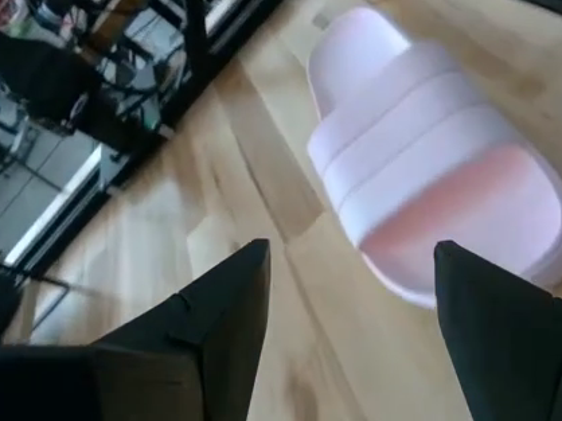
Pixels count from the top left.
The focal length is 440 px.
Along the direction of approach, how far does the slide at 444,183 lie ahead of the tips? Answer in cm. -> 9.8 centimetres
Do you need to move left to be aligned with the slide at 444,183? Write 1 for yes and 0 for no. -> 0
